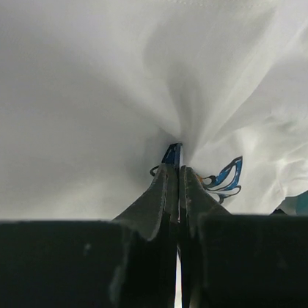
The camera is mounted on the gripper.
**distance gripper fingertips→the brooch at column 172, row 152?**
1.7 cm

